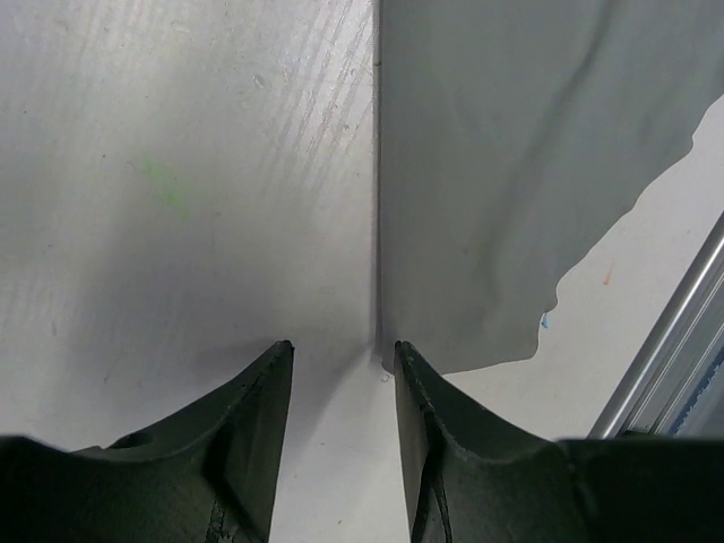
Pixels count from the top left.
Depth to the spot at pixel (665, 45), please. Answer in cm.
=> 17.0 centimetres
Is the spot at pixel (197, 437) nearer to the camera than the spot at pixel (342, 34), or the other way round?
=> The spot at pixel (197, 437)
The spot at pixel (438, 50) — depth, in cm?
=> 13.6 centimetres
Work out how much farther the spot at pixel (119, 263) lies from the camera than the spot at pixel (34, 79) does. Answer in cm.
=> 2.1 centimetres
Compute the norm of the vector from the spot at pixel (438, 50) to the spot at pixel (665, 45). Answer in cm.
=> 10.2 centimetres
Estimate how far from the lens the spot at pixel (434, 517) is. Answer in cm.
=> 7.0 centimetres
Report the point-to-point distance between the spot at pixel (34, 79) and the spot at pixel (197, 437). Answer in cm.
=> 9.2 centimetres
If you measured straight from the spot at pixel (119, 263) to the spot at pixel (434, 517) with a ruler, what would you get, in cm?
=> 10.4 centimetres
